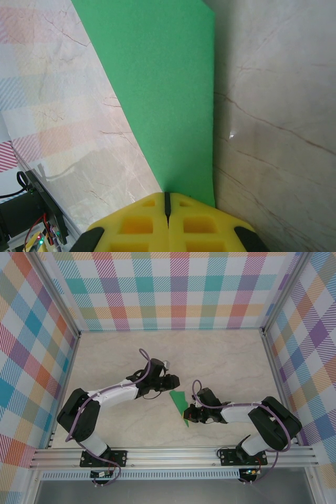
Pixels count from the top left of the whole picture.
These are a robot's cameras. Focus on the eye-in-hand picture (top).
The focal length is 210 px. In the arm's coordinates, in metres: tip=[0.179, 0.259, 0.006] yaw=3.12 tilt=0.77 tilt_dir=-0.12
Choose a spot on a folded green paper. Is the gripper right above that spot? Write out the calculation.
Folded green paper: at (158, 89)
Going straight down, the gripper lands at: (172, 201)
Gap right in the picture: about -0.004 m
Gap up in the picture: about 0.052 m
Picture right, in the arm's axes = (cos(yaw), sin(yaw)) = (cos(3.12), sin(3.12)) = (-1.000, 0.022)
Picture up, in the arm's axes = (-sin(yaw), cos(yaw)) = (-0.022, -1.000)
Move = gap right * picture right + gap up * picture up = -0.004 * (-1.000, 0.022) + 0.052 * (-0.022, -1.000) = (0.003, -0.052) m
Goal = tip + move = (0.179, 0.259) + (0.003, -0.052) = (0.182, 0.207) m
Distance to move = sqrt(0.003^2 + (-0.052)^2) = 0.052 m
Lined up (within 0.02 m)? 0.052 >= 0.02, so no
